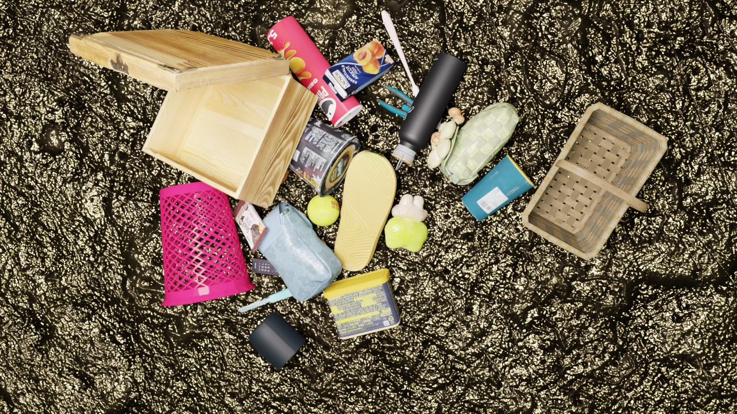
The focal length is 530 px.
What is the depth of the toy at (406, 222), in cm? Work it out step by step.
Edge pixels: (409, 194), (409, 250)
Physical size parallel to the image plane ≈ 11.3 cm
Size in the image = 250 - 194 = 56 px
Distance from the camera = focal length · physical size / size in the image = 530 · 11.3 / 56 = 106.9 cm
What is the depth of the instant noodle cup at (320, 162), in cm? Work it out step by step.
Edge pixels: (346, 132), (318, 194)
Physical size parallel to the image plane ≈ 13.2 cm
Size in the image = √((346 - 318)² + (194 - 132)²) = 68 px
Distance from the camera = focal length · physical size / size in the image = 530 · 13.2 / 68 = 102.9 cm
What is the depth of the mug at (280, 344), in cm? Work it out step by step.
Edge pixels: (259, 324), (292, 356)
Physical size parallel to the image plane ≈ 9.8 cm
Size in the image = √((292 - 259)² + (356 - 324)²) = 46 px
Distance from the camera = focal length · physical size / size in the image = 530 · 9.8 / 46 = 112.9 cm
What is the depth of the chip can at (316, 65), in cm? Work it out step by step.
Edge pixels: (276, 22), (350, 119)
Physical size parallel to the image plane ≈ 23.8 cm
Size in the image = √((350 - 276)² + (119 - 22)²) = 122 px
Distance from the camera = focal length · physical size / size in the image = 530 · 23.8 / 122 = 103.4 cm
